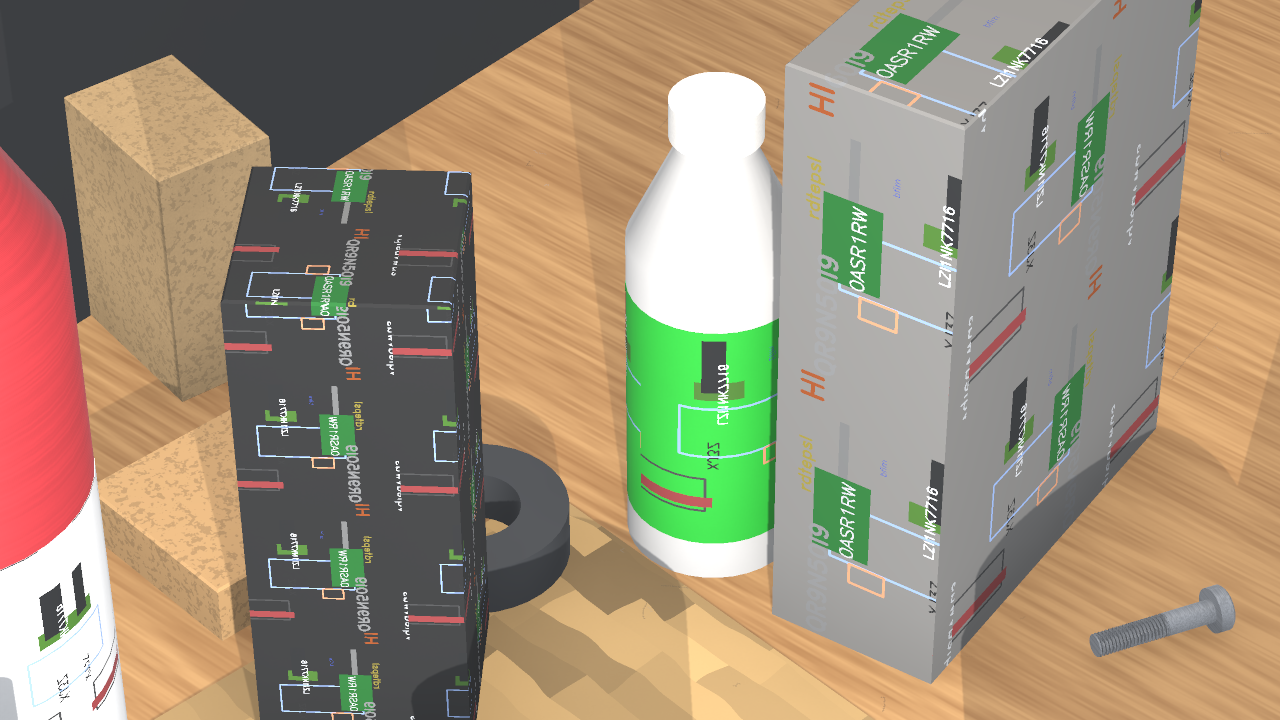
What's the depth of the bottle at (705, 337) in this frame? Answer in m. Tell me briefly. -> Roughly 1.150 m.
From this vantage point, how far off is the bolt at (1170, 623)? Answer in m. Answer in a sentence. -> The bolt at (1170, 623) sits about 1.179 m away.
Which lies at a shorter distance from the camera: the box at (359, 442) or the spot at (67, 223)? Answer in a sentence. -> The box at (359, 442) is closer to the camera.
the depth at the spot at (342, 515)? Answer in m. Answer in a sentence. -> The spot at (342, 515) sits about 1.084 m away.
